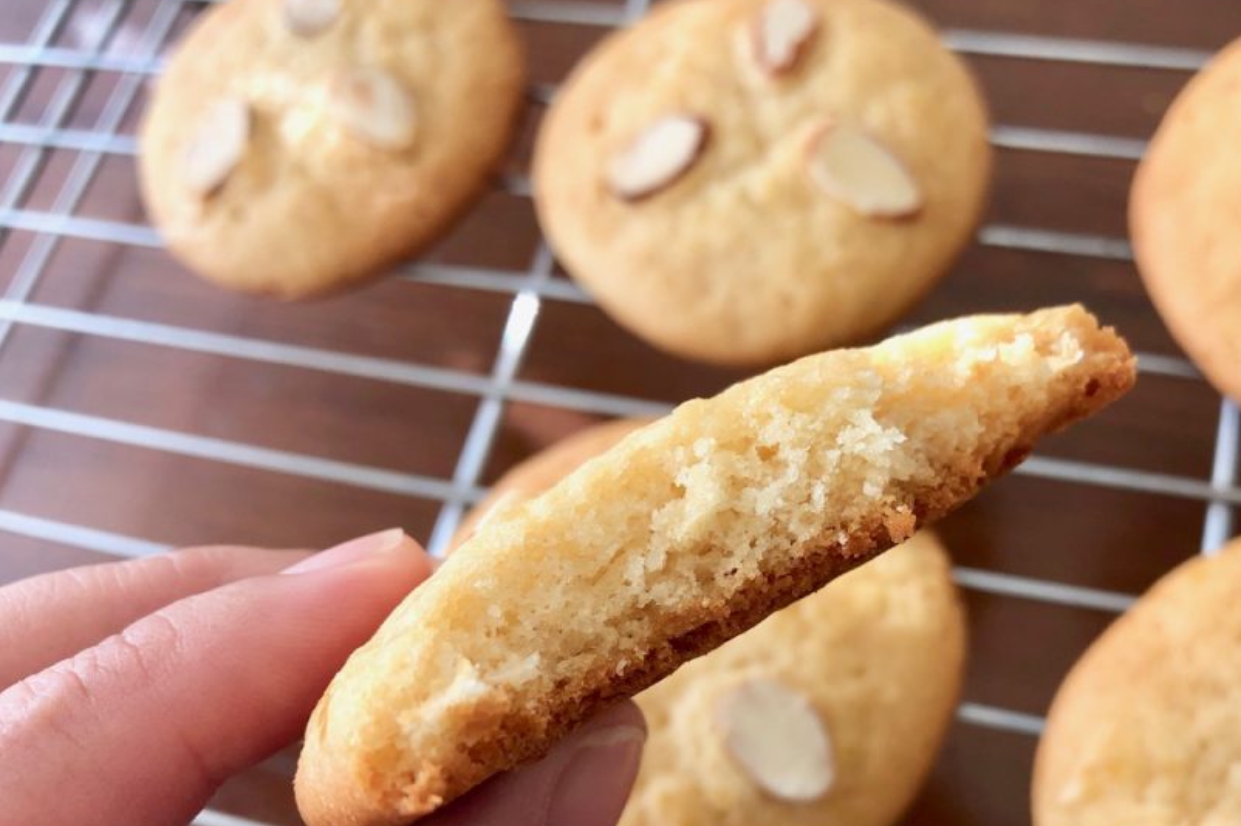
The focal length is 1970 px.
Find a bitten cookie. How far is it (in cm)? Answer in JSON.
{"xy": [684, 548], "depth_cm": 13.7}
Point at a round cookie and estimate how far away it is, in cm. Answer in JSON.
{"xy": [782, 668], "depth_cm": 20.4}
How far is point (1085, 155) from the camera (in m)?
0.242
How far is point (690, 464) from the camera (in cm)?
13.7
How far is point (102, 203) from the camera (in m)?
0.268
